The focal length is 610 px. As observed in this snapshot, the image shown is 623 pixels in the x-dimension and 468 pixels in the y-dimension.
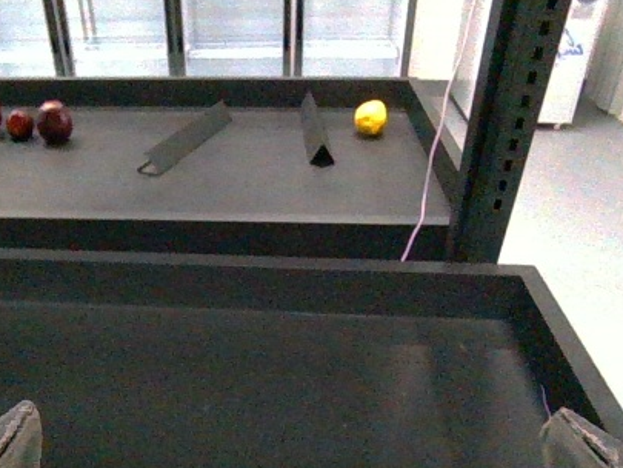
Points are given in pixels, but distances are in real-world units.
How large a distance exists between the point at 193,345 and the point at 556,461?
68.2 centimetres

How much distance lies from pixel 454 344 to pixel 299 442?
26.2cm

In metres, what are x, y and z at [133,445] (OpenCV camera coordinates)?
(-0.182, 0.216, 0.595)

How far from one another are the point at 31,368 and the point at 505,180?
0.609 m

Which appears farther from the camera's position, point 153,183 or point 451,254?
point 153,183

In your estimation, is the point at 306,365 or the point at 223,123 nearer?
the point at 306,365

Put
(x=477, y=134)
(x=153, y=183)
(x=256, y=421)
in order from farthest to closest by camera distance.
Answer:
1. (x=153, y=183)
2. (x=477, y=134)
3. (x=256, y=421)

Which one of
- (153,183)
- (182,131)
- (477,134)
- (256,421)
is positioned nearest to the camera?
(256,421)

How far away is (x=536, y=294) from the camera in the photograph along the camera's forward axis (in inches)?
30.36

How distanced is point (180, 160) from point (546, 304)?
30.32 inches

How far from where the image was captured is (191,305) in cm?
81.6

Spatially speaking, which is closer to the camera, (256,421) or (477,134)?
(256,421)

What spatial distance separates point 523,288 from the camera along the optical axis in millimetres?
792

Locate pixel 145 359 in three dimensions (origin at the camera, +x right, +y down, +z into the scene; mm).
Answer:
(-201, 152, 718)

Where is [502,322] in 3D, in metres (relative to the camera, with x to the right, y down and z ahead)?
(0.248, 0.117, 0.826)

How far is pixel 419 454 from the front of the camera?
615mm

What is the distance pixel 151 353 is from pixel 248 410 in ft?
0.507

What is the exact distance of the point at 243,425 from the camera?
631 millimetres

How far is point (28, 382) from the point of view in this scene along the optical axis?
66.9 centimetres

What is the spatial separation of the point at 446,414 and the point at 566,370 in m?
0.131

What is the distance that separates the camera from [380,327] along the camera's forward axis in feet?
2.642

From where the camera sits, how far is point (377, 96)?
1.578 m

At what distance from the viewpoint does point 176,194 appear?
110.3cm
